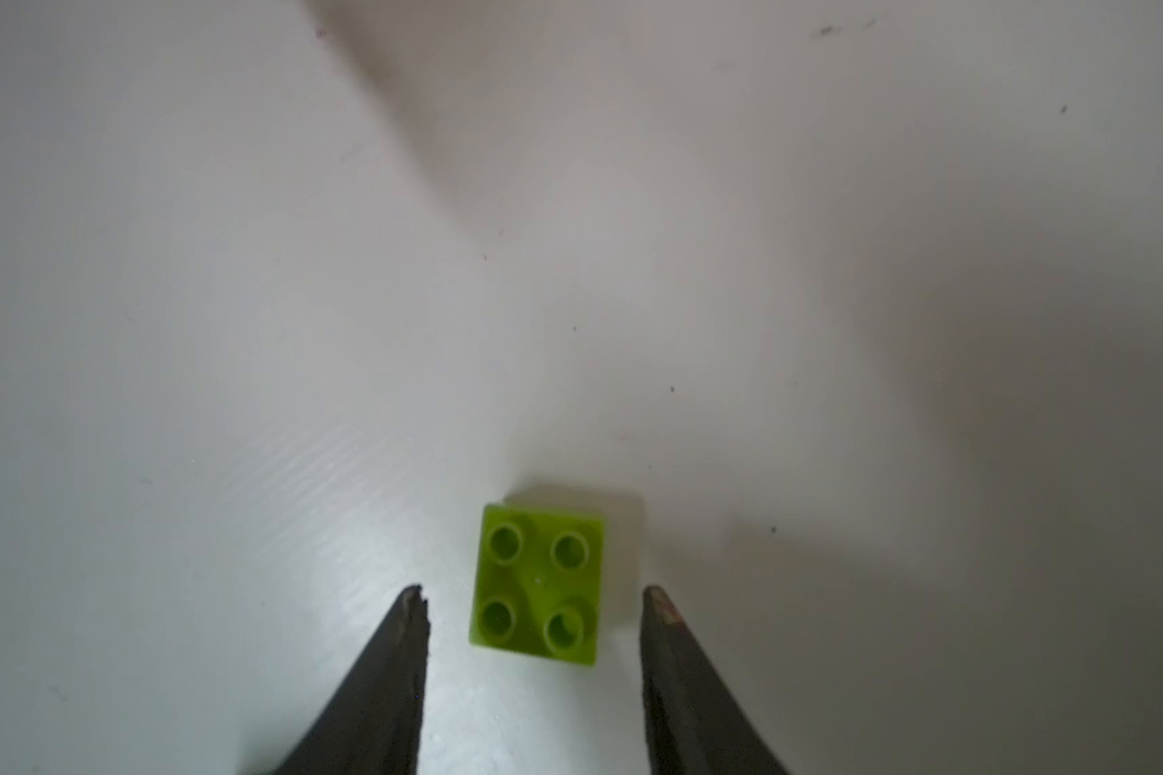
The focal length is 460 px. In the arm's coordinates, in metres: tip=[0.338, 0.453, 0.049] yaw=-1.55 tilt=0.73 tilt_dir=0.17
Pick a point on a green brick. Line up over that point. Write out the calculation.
Green brick: pixel (542, 546)
Where the gripper would land: (545, 599)
Gap right in the image ≈ -0.001 m
Gap up in the image ≈ 0.012 m
Image right, in the arm's axes = (cos(yaw), sin(yaw)) = (cos(-1.55), sin(-1.55)) = (0.021, -1.000)
Image up, in the arm's axes = (-sin(yaw), cos(yaw)) = (1.000, 0.021)
Move = gap right × image right + gap up × image up = -0.001 × (0.021, -1.000) + 0.012 × (1.000, 0.021) = (0.012, 0.001) m
Goal = tip + move = (0.338, 0.453) + (0.012, 0.001) = (0.350, 0.454) m
Distance to move = √(0.012² + 0.001²) = 0.012 m
Lined up before moving (within 0.02 m)? 0.012 < 0.02, so yes
